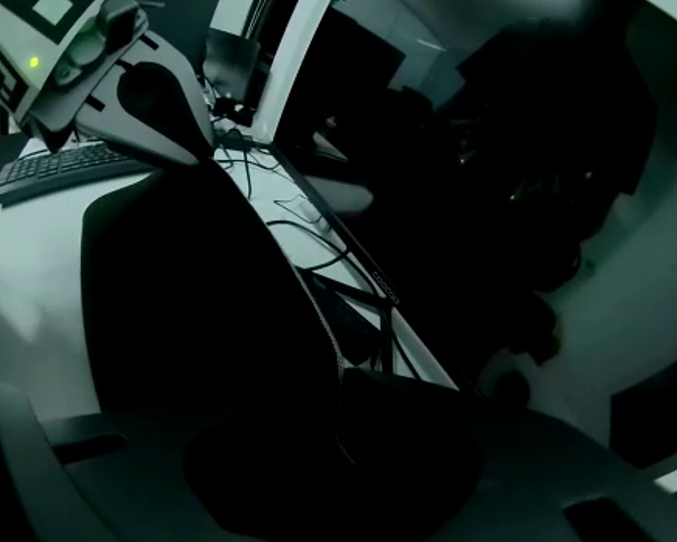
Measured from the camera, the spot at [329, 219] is 30.0 cm away.
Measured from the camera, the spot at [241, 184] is 44.2 cm away.
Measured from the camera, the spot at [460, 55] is 13.7 cm away.
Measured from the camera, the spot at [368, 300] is 35.7 cm away.
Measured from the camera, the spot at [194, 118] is 14.4 cm away.
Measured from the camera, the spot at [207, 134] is 15.6 cm away.
